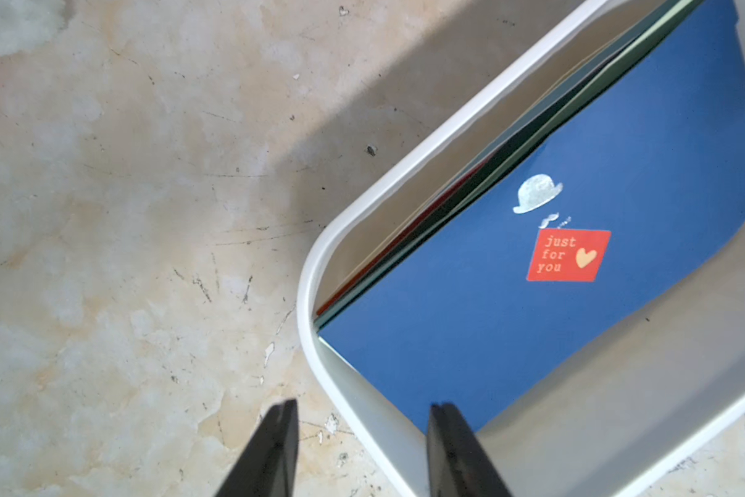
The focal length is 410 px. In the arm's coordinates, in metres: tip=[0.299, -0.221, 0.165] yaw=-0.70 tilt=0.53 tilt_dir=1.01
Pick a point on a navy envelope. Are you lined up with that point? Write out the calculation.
Navy envelope: pixel (629, 139)
Going straight down, the gripper lands at: (387, 317)
Gap right in the image ~ 0.109 m
Gap up in the image ~ 0.077 m
Image right, in the arm's axes = (cos(yaw), sin(yaw)) = (cos(-0.70), sin(-0.70)) = (0.765, -0.644)
Image up, in the arm's axes = (-sin(yaw), cos(yaw)) = (0.644, 0.765)
Move = gap right * image right + gap up * image up = 0.109 * (0.765, -0.644) + 0.077 * (0.644, 0.765) = (0.133, -0.011) m
Goal = tip + move = (0.299, -0.221) + (0.133, -0.011) = (0.432, -0.232) m
Distance to move = sqrt(0.133**2 + (-0.011)**2) = 0.133 m
Lined up (within 0.02 m)? 0.133 >= 0.02, so no
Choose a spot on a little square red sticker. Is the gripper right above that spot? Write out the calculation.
Little square red sticker: pixel (568, 256)
Going straight down, the gripper lands at: (387, 317)
Gap right in the image ~ 0.088 m
Gap up in the image ~ 0.026 m
Image right, in the arm's axes = (cos(yaw), sin(yaw)) = (cos(-0.70), sin(-0.70)) = (0.765, -0.644)
Image up, in the arm's axes = (-sin(yaw), cos(yaw)) = (0.644, 0.765)
Move = gap right * image right + gap up * image up = 0.088 * (0.765, -0.644) + 0.026 * (0.644, 0.765) = (0.084, -0.037) m
Goal = tip + move = (0.299, -0.221) + (0.084, -0.037) = (0.383, -0.258) m
Distance to move = sqrt(0.084**2 + (-0.037)**2) = 0.092 m
Lined up (within 0.02 m)? 0.092 >= 0.02, so no
